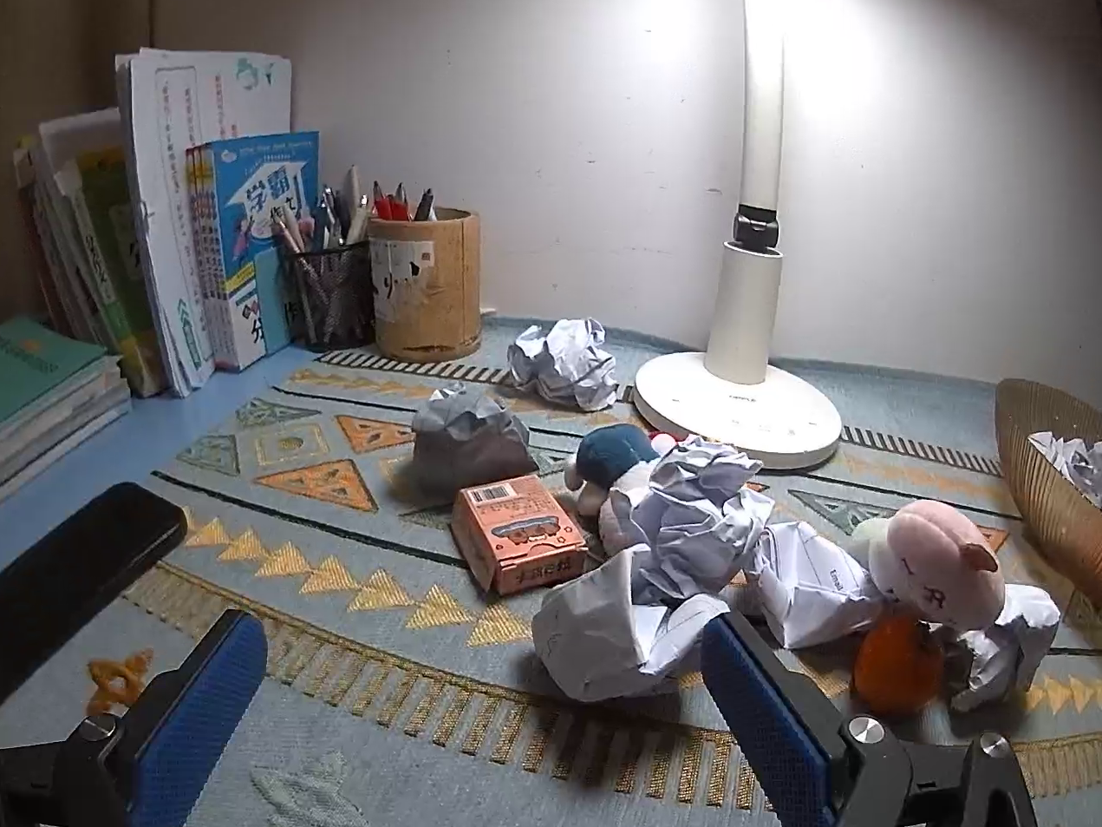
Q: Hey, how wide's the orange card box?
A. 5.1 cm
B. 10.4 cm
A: A
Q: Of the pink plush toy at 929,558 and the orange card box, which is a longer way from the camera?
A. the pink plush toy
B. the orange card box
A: B
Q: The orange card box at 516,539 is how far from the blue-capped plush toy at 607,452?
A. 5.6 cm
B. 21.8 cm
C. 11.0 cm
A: A
